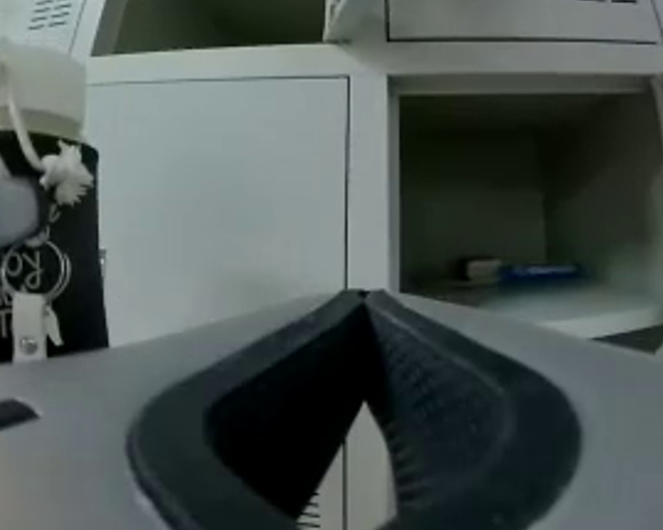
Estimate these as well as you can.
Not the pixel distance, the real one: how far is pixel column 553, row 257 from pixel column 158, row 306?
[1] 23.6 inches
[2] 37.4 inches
1
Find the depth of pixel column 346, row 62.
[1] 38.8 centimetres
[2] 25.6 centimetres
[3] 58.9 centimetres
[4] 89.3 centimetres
2
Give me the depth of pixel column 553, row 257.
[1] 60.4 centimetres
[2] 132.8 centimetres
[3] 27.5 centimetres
1
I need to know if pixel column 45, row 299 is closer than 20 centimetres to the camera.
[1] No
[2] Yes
2
